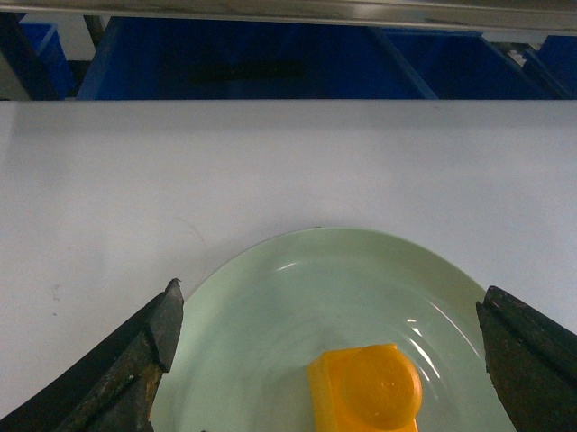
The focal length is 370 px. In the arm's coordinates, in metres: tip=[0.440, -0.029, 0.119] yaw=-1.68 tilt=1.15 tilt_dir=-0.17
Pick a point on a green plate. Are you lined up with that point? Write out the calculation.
Green plate: pixel (271, 307)
Going straight down, the gripper lands at: (297, 375)
Offset right in the image ≈ -0.012 m
Offset up in the image ≈ 0.031 m
Image right, in the arm's axes = (cos(yaw), sin(yaw)) = (cos(-1.68), sin(-1.68)) = (-0.109, -0.994)
Image up, in the arm's axes = (-sin(yaw), cos(yaw)) = (0.994, -0.109)
Move = offset right * image right + offset up * image up = -0.012 * (-0.109, -0.994) + 0.031 * (0.994, -0.109) = (0.032, 0.009) m
New position = tip + move = (0.440, -0.029) + (0.032, 0.009) = (0.472, -0.020) m
Distance to move = sqrt(0.032^2 + 0.009^2) = 0.033 m
Lined up (within 0.02 m)? 0.033 >= 0.02, so no
